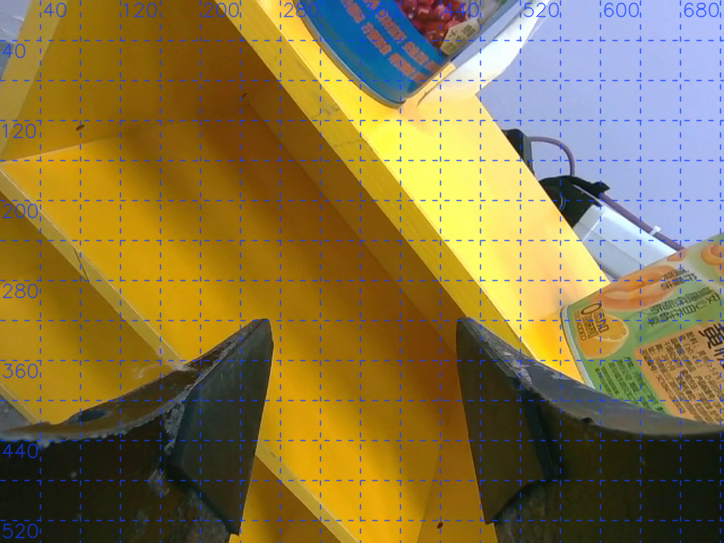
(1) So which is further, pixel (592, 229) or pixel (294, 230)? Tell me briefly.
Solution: Pixel (592, 229), it's more distant.
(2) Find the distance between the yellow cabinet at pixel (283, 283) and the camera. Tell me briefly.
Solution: I'd say 318 millimetres.
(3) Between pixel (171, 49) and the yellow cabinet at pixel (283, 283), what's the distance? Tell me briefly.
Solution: Straight line: 159 millimetres.
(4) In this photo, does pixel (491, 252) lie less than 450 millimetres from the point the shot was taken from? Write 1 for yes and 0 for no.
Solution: 1
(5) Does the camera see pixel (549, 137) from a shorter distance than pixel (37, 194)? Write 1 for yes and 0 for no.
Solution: 0
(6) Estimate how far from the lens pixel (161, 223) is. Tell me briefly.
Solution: Pixel (161, 223) sits about 265 millimetres away.
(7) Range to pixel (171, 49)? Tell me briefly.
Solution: The camera is 236 millimetres from pixel (171, 49).
